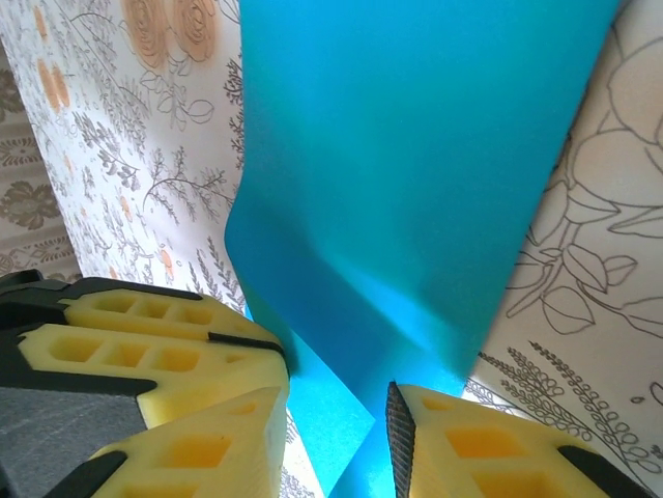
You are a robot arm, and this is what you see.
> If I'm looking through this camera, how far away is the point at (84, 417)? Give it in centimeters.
8.4
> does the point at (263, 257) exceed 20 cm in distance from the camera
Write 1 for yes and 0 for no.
0
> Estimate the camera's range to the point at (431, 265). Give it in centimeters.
9.4
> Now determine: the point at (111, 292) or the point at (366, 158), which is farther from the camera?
point at (111, 292)
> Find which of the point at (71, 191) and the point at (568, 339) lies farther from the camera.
point at (71, 191)
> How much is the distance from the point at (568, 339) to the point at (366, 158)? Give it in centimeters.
5.8
